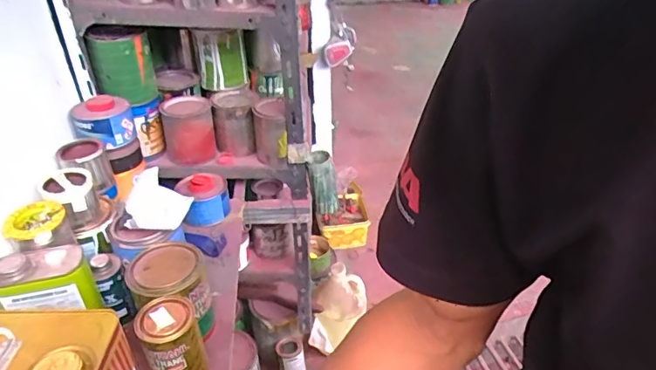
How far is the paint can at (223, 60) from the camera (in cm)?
110.9
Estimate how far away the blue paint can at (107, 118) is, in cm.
91.6
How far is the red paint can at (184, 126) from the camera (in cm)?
106.0
